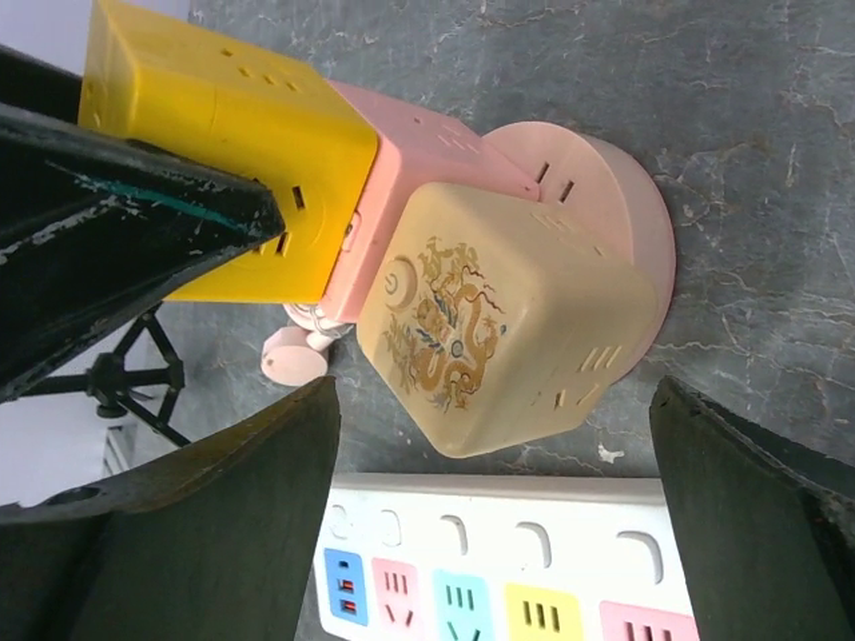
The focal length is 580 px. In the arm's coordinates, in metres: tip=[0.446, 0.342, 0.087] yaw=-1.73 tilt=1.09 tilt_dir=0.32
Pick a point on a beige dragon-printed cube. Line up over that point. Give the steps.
Beige dragon-printed cube: pixel (498, 321)
Going straight down, the gripper lands at: (494, 387)
Error right in the picture ≈ 0.013 m
Error up in the picture ≈ 0.016 m
Picture right, in the arm's axes = (cos(yaw), sin(yaw)) = (cos(-1.73), sin(-1.73)) = (-0.159, -0.987)
Picture up, in the arm's axes = (-sin(yaw), cos(yaw)) = (0.987, -0.159)
Move = error right × picture right + error up × picture up = 0.013 × (-0.159, -0.987) + 0.016 × (0.987, -0.159) = (0.014, -0.015) m
Goal = tip + move = (0.446, 0.342) + (0.014, -0.015) = (0.460, 0.327) m
Distance to move = √(0.014² + (-0.015)²) = 0.021 m
Lined up before moving (within 0.02 m)? 0.021 ≥ 0.02, so no
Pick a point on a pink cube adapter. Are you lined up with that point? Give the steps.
Pink cube adapter: pixel (405, 187)
Going straight down, the gripper lands at: (494, 387)
Error right in the picture ≈ -0.023 m
Error up in the picture ≈ 0.054 m
Picture right, in the arm's axes = (cos(yaw), sin(yaw)) = (cos(-1.73), sin(-1.73)) = (-0.159, -0.987)
Picture up, in the arm's axes = (-sin(yaw), cos(yaw)) = (0.987, -0.159)
Move = error right × picture right + error up × picture up = -0.023 × (-0.159, -0.987) + 0.054 × (0.987, -0.159) = (0.057, 0.014) m
Goal = tip + move = (0.446, 0.342) + (0.057, 0.014) = (0.503, 0.356) m
Distance to move = √(0.057² + 0.014²) = 0.059 m
Lined up (within 0.02 m)? 0.059 ≥ 0.02, so no
